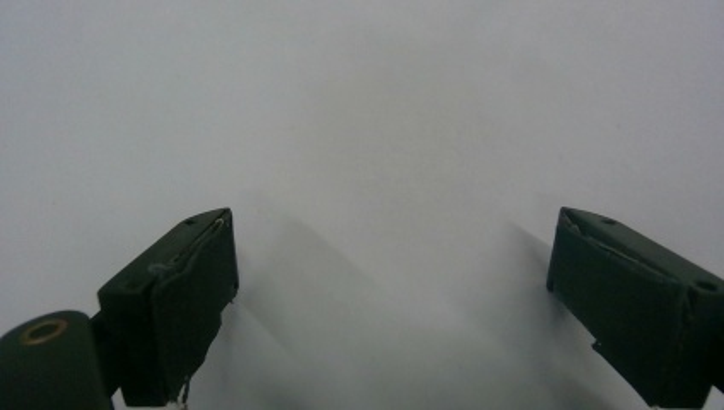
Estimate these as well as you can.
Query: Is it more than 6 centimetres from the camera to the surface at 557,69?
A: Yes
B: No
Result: A
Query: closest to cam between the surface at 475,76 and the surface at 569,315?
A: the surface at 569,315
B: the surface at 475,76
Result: A
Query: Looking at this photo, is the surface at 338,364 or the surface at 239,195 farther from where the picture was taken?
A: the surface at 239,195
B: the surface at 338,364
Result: A
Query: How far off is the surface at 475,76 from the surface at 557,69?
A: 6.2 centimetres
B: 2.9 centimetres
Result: B
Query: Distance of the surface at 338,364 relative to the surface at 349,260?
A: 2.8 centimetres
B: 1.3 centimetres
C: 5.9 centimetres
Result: A
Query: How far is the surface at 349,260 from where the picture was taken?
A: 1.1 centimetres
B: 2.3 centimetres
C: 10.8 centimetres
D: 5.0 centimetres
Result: C
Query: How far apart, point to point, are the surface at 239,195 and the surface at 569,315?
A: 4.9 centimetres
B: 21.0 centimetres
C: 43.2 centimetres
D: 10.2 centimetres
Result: D
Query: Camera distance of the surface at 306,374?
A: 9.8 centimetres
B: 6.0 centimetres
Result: A
